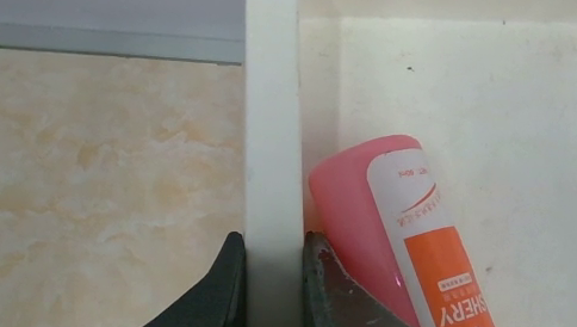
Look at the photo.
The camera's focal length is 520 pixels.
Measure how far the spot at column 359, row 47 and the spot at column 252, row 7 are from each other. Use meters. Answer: Somewhere around 0.049 meters.
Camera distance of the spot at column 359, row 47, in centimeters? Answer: The spot at column 359, row 47 sits about 17.7 centimeters away.
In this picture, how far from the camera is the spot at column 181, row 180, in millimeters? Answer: Approximately 405 millimeters.
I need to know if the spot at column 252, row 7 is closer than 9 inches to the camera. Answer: Yes
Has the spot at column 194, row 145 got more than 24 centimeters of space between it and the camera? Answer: Yes
